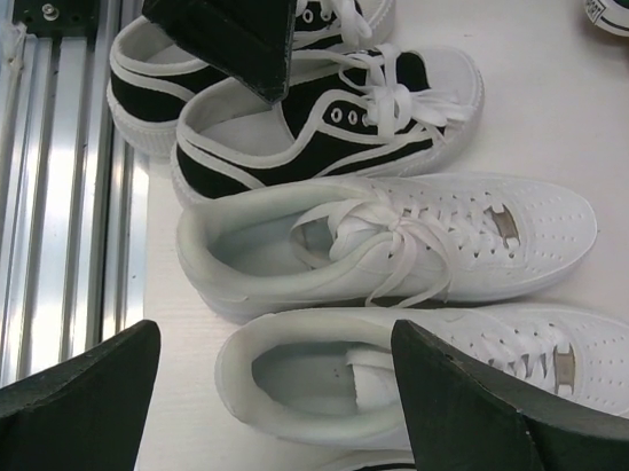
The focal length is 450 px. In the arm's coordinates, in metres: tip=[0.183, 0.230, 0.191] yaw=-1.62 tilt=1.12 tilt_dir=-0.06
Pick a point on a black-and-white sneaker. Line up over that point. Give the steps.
Black-and-white sneaker: at (156, 78)
Spot straight below the gripper: (271, 354)
Offset right in the image ≈ -0.079 m
Offset up in the image ≈ 0.182 m
Image right, in the arm's axes = (cos(yaw), sin(yaw)) = (cos(-1.62), sin(-1.62)) = (-0.049, -0.999)
Image up, in the arm's axes = (-sin(yaw), cos(yaw)) = (0.999, -0.049)
Move = offset right · image right + offset up · image up = -0.079 · (-0.049, -0.999) + 0.182 · (0.999, -0.049) = (0.186, 0.070) m
Target = tip + move = (0.183, 0.230) + (0.186, 0.070) = (0.369, 0.300) m
Distance to move = √(0.186² + 0.070²) = 0.199 m
Lined up to begin with (within 0.02 m)? 0.199 ≥ 0.02, so no
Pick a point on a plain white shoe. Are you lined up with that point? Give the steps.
Plain white shoe: at (451, 236)
Spot straight below the gripper: (271, 354)
Offset right in the image ≈ 0.102 m
Offset up in the image ≈ 0.067 m
Image right, in the arm's axes = (cos(yaw), sin(yaw)) = (cos(-1.62), sin(-1.62)) = (-0.049, -0.999)
Image up, in the arm's axes = (-sin(yaw), cos(yaw)) = (0.999, -0.049)
Move = offset right · image right + offset up · image up = 0.102 · (-0.049, -0.999) + 0.067 · (0.999, -0.049) = (0.062, -0.105) m
Target = tip + move = (0.183, 0.230) + (0.062, -0.105) = (0.245, 0.125) m
Distance to move = √(0.062² + (-0.105)²) = 0.122 m
Lined up (within 0.02 m)? 0.122 ≥ 0.02, so no
